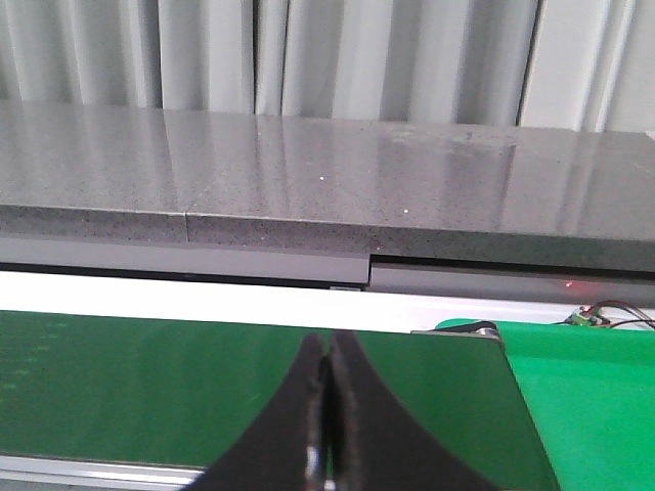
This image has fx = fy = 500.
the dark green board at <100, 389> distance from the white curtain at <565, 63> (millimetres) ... 1091
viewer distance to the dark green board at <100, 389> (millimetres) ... 362
